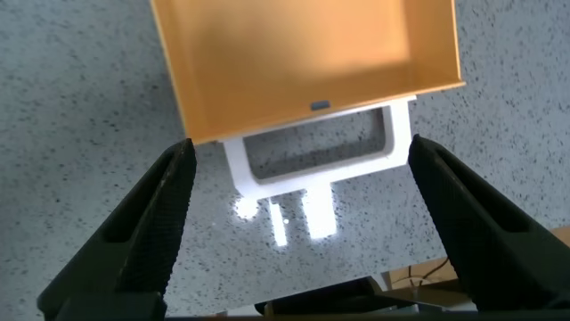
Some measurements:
pixel (x=180, y=128) depth from viewpoint (cm): 24
pixel (x=253, y=45) distance from lens (cm): 24
the small flat pale-yellow plastic drawer at (x=303, y=61) camera range (cm): 25
